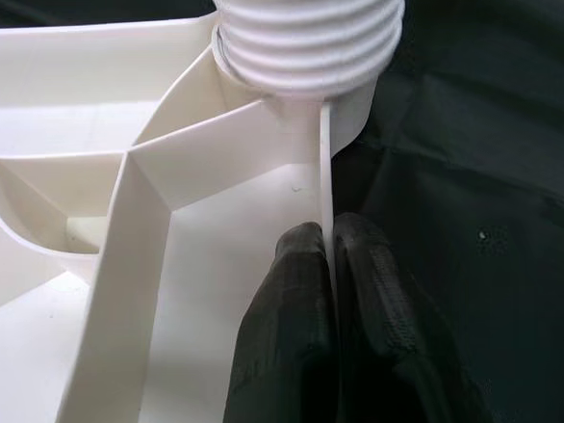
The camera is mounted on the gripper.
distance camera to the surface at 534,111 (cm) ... 14.4
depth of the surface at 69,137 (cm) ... 17.1
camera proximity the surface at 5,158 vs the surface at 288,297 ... surface at 288,297
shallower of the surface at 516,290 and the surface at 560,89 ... surface at 516,290
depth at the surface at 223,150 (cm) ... 13.2
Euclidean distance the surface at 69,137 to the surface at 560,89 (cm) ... 20.0
